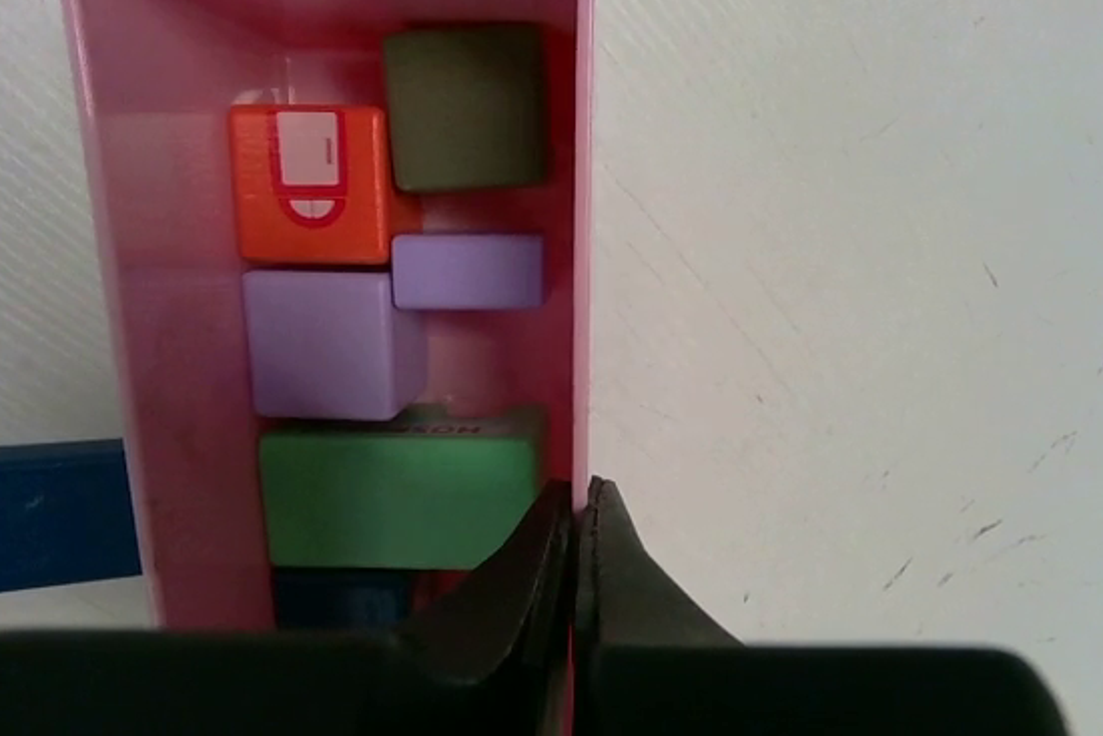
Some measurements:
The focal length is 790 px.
<question>Is the red block at (309,181) under 5 centimetres across? (yes/no)</question>
<answer>yes</answer>
<question>Would a finger opening of 7 centimetres be wide enough for the dark block at (466,105)? (yes/no)</question>
<answer>yes</answer>
<question>how far and which way, in camera directions (left/right, up/down, forward/back), is the green block at (396,492) from the lilac cube at (319,341)? Report lengths in centimetres.</question>
<answer>1 to the right, 3 down and 1 forward</answer>
<question>With the red block at (309,181) as the fixed target, is the lilac cube at (319,341) moved down or up in the image?</question>
<answer>up</answer>
